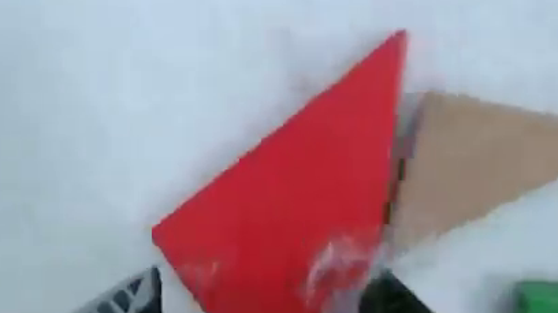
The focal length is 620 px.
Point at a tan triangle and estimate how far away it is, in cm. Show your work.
Location: (484, 159)
Endpoints: (460, 94), (514, 200)
Size in pixels = √((514 − 460)² + (200 − 94)²) = 119 px
Actual size ≈ 2.2 cm
Depth = focal length × actual size / size in pixels = 620 × 2.2 / 119 = 11.5 cm
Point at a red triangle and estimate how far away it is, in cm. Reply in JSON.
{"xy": [285, 234], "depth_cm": 13.2}
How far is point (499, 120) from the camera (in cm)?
11.4
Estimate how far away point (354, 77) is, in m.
0.123
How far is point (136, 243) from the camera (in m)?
0.149
